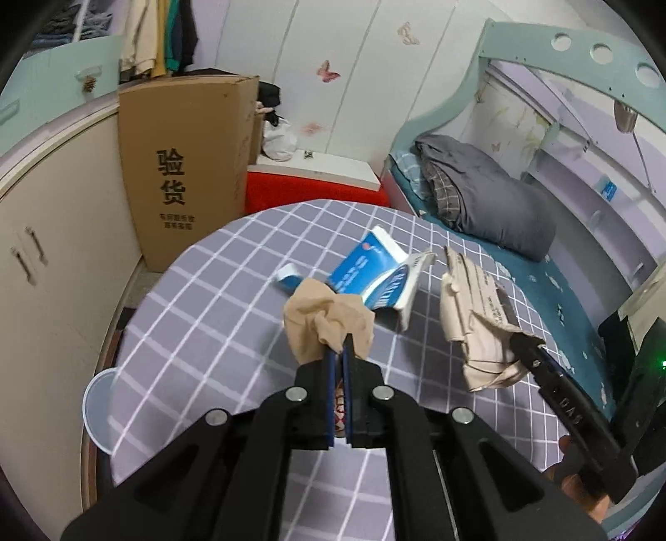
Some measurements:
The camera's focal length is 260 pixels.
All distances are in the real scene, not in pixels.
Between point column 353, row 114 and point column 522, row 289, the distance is forty-nine inches.
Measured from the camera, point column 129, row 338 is six inches away.
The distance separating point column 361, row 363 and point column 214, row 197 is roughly thirty-four inches.
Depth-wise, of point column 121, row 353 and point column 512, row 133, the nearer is point column 121, row 353.
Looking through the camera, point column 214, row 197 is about thirty-one inches away.
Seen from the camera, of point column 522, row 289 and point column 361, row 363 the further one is point column 522, row 289.
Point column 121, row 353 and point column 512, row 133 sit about eighty-three inches from each other.
